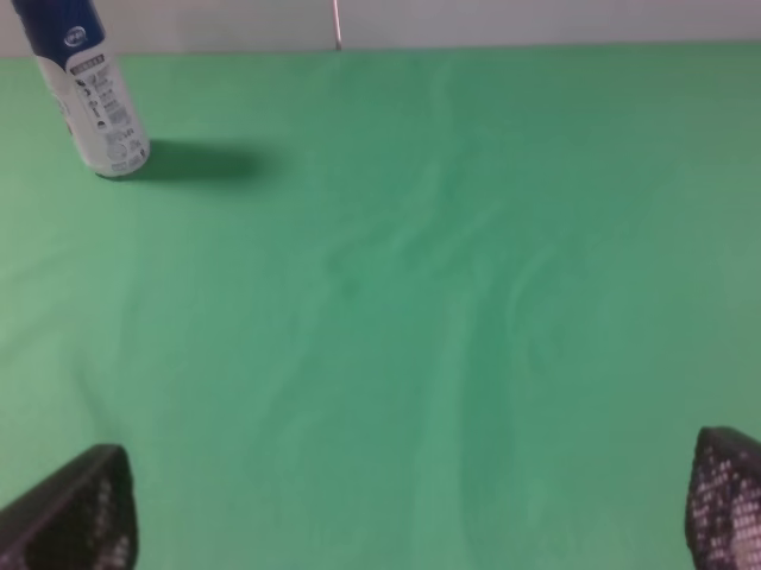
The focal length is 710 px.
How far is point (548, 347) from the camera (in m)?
0.428
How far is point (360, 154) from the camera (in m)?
0.555
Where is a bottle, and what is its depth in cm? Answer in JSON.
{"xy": [89, 96], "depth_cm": 49.0}
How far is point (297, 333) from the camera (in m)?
0.443
